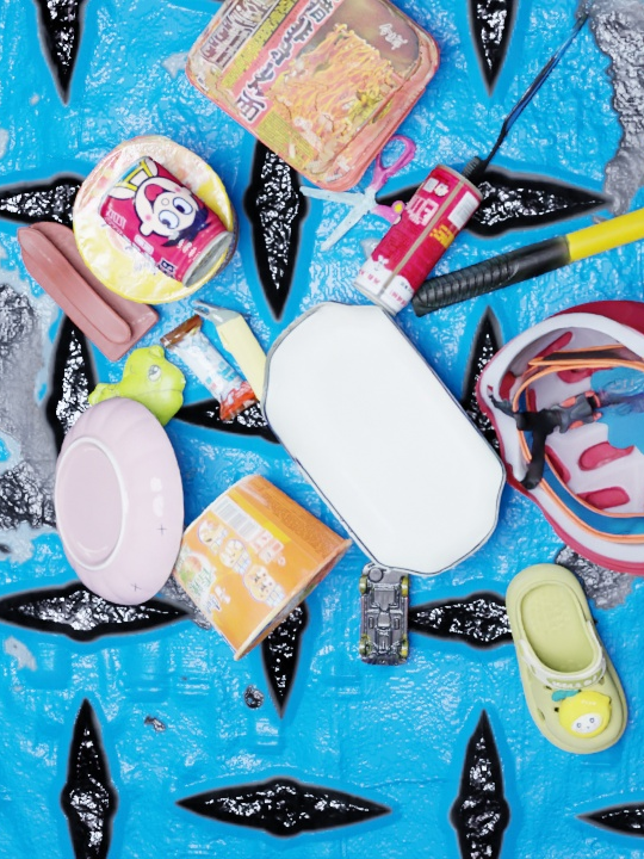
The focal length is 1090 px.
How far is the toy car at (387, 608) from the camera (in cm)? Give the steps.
Edges: (384, 567), (382, 664)
Physical size parallel to the image plane ≈ 9.4 cm
Size in the image = √((384 − 382)² + (664 − 567)²) = 97 px
Distance = focal length × physical size ÷ size in the image = 1090 × 9.4 ÷ 97 = 105.6 cm
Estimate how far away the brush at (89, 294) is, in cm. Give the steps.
Edges: (21, 227), (137, 342)
Physical size parallel to the image plane ≈ 15.1 cm
Size in the image = √((137 − 21)² + (342 − 227)²) = 163 px
Distance = focal length × physical size ÷ size in the image = 1090 × 15.1 ÷ 163 = 101.0 cm
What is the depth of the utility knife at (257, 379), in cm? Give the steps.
Edges: (205, 304), (299, 458)
Physical size parallel to the image plane ≈ 17.1 cm
Size in the image = √((299 − 205)² + (458 − 304)²) = 180 px
Distance = focal length × physical size ÷ size in the image = 1090 × 17.1 ÷ 180 = 103.5 cm
